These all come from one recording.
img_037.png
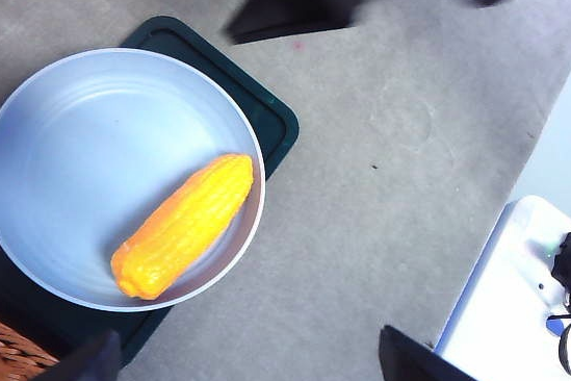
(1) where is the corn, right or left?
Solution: left
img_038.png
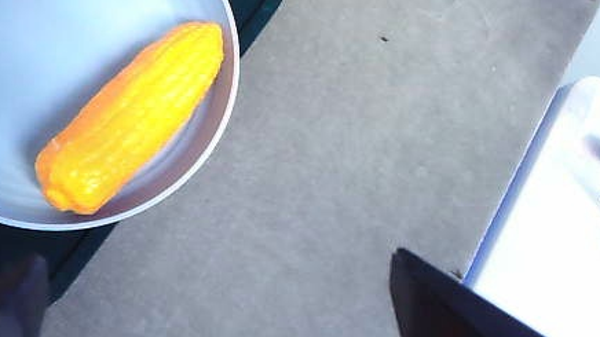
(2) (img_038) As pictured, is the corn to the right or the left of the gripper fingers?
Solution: left
